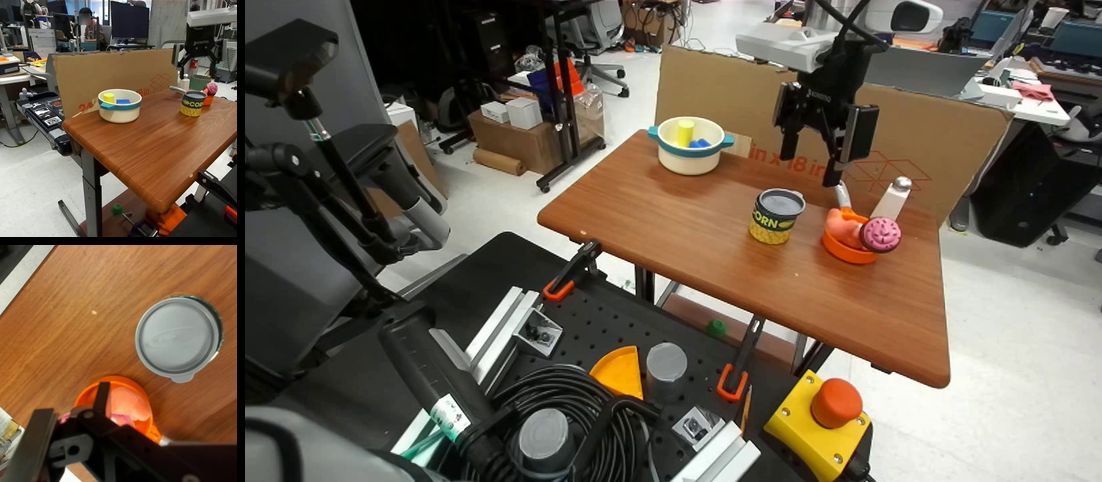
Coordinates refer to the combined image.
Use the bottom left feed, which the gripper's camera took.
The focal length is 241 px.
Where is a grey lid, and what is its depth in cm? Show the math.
Pixel: (177, 337)
Endpoints: (145, 366), (211, 305)
Size in the image = √((211 - 145)² + (366 - 305)²) = 90 px
True size ≈ 7.1 cm
Depth = focal length × true size / size in the image = 241 × 7.1 / 90 = 19.0 cm
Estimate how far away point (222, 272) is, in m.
0.229
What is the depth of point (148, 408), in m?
0.246
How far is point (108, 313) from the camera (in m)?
0.259
